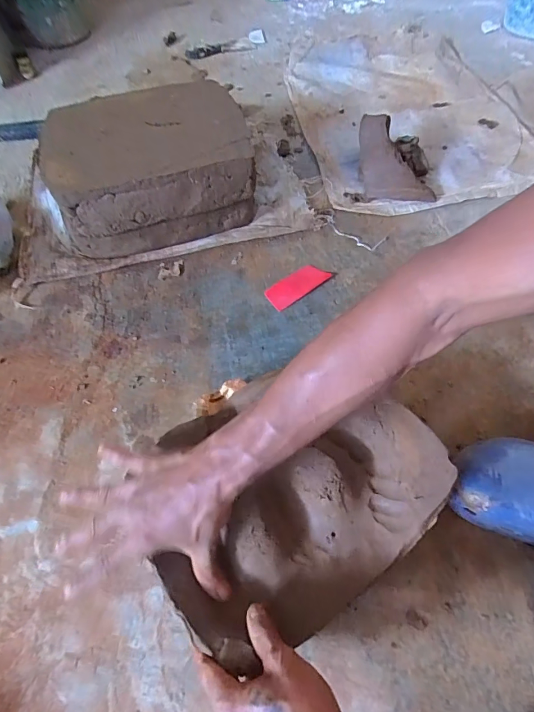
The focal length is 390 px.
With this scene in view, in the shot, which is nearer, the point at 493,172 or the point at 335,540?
the point at 335,540

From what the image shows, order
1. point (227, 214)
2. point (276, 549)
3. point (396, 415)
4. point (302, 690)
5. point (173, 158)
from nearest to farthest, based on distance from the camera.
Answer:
point (302, 690)
point (276, 549)
point (396, 415)
point (173, 158)
point (227, 214)

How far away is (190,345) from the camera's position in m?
0.584

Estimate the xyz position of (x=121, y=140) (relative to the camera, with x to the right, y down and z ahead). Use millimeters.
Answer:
(-220, -326, 589)

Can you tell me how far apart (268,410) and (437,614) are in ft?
0.957

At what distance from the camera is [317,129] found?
832mm

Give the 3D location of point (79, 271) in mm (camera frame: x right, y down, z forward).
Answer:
(-310, -140, 643)

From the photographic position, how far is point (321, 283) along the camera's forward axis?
628mm

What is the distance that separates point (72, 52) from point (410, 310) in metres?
1.251

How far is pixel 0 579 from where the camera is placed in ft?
1.416

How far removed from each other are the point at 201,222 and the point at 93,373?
0.995ft

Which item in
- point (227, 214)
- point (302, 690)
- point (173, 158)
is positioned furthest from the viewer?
point (227, 214)

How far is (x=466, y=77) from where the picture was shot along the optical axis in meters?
0.909

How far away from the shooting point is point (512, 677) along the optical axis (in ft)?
1.239

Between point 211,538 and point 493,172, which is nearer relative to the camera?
point 211,538

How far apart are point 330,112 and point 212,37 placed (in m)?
0.685

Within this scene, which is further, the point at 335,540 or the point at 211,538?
the point at 335,540

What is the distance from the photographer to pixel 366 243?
2.205 ft

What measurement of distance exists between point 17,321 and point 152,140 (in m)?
0.351

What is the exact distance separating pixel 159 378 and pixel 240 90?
0.783 m

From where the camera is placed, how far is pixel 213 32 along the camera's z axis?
1.232 metres

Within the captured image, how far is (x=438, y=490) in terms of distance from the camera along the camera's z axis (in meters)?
0.385

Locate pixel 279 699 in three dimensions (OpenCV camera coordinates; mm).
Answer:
(9, 249, 282)
